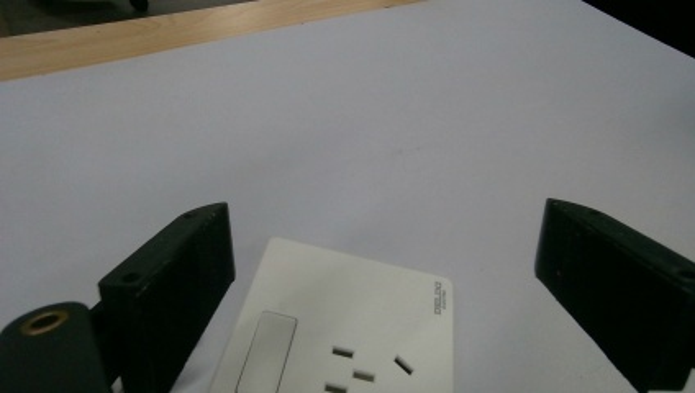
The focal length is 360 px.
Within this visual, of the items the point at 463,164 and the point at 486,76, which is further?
the point at 486,76

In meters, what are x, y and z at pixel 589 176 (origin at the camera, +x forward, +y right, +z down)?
(0.253, 0.173, -0.015)

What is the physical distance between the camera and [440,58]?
32.4 centimetres

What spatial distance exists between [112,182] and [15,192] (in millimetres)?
44

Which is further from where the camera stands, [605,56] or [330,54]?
[605,56]

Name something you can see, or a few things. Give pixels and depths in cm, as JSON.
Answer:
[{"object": "white power strip", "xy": [345, 336], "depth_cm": 13.6}]

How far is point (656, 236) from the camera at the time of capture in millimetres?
226

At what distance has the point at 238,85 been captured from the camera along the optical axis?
259 millimetres

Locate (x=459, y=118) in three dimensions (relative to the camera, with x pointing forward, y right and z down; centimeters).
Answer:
(27.2, 8.6, -6.0)

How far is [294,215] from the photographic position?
0.20m

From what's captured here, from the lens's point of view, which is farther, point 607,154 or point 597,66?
point 597,66

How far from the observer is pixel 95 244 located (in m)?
0.17

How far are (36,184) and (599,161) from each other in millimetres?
362

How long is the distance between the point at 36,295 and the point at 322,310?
0.410 feet

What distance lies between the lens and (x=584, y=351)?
172 millimetres

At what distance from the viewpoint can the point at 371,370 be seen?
13.0 cm

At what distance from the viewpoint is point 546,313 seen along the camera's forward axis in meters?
0.18
